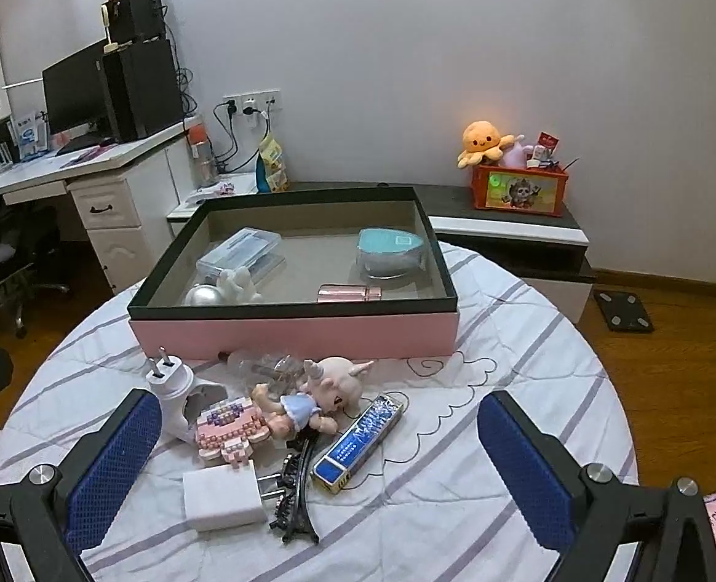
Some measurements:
Prompt: How far off is pixel <268, 493> from whoever took this picture in centimeters?
Response: 21.4

Prompt: Is the separation between pixel <237, 19> and the camera under 200 centimetres? Reply YES or NO.
Response: YES

Prompt: dist pixel <268, 493> to pixel <237, 19> in centimeters?
Response: 151.0

